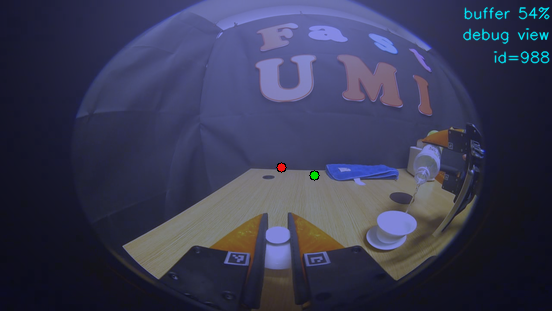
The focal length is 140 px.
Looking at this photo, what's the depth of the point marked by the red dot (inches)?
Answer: 29.4
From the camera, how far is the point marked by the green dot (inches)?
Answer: 25.7
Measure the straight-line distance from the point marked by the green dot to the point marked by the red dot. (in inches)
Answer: 7.4
